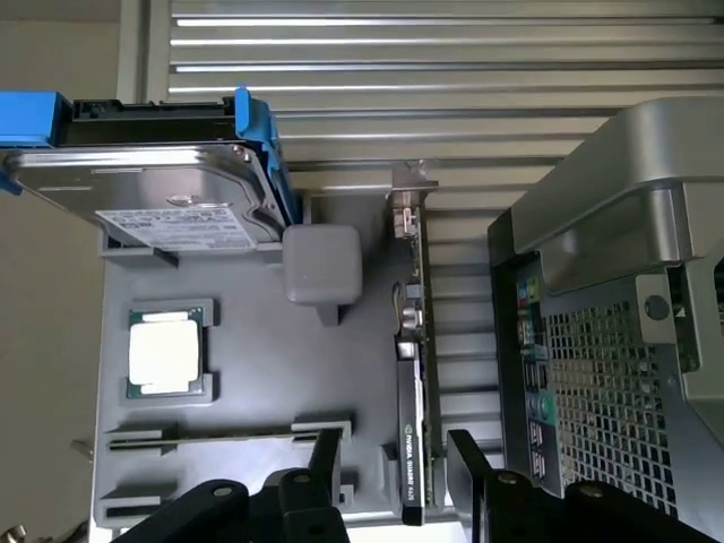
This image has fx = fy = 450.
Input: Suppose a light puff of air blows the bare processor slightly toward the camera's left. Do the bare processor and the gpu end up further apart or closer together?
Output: further apart
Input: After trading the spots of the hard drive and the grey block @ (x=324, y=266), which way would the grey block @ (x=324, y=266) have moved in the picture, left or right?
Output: left
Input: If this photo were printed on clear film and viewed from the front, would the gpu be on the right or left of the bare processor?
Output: right
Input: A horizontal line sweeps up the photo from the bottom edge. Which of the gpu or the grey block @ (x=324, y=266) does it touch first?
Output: the gpu
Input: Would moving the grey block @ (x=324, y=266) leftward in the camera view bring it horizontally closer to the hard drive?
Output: yes
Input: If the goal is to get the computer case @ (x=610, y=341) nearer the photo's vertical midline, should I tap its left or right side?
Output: right
